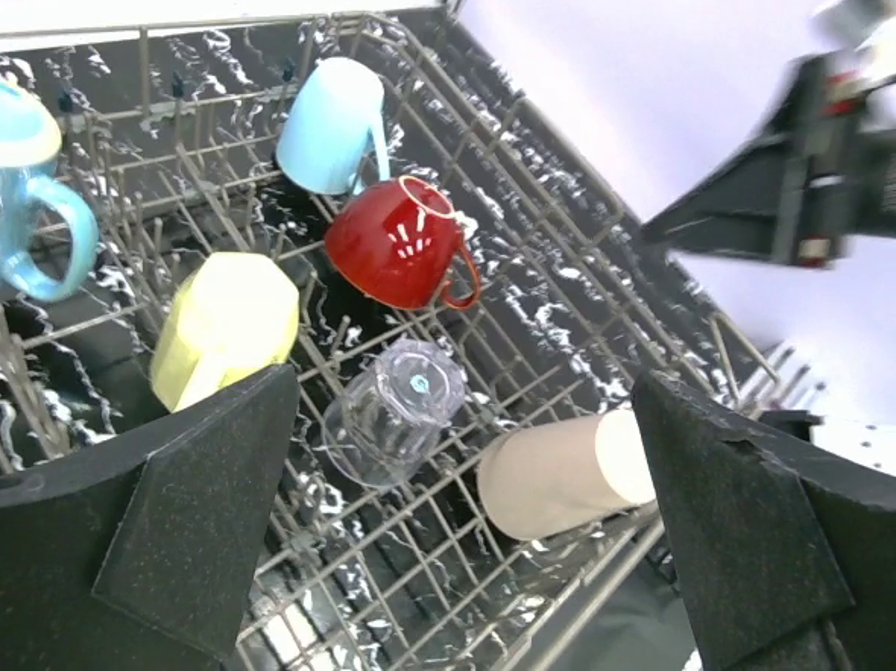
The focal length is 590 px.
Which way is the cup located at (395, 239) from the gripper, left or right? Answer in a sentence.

With the gripper as reference, the cup located at (395, 239) sits to the left.

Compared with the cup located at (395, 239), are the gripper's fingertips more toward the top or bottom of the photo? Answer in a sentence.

The gripper's fingertips are nearer the bottom of the photo than the cup located at (395, 239).

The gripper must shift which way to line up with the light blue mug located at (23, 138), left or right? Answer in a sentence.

The side of the gripper that the light blue mug located at (23, 138) is on is the left.

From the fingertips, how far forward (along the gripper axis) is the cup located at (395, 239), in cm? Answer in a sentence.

Looking down the gripper's axis, the fingertips are behind the cup located at (395, 239) by 27.0 cm.

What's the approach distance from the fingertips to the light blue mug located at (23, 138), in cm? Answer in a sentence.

Ignoring sideways offset, the light blue mug located at (23, 138) is ahead of the fingertips along the approach axis by 20.4 cm.

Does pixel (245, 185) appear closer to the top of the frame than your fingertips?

Yes.

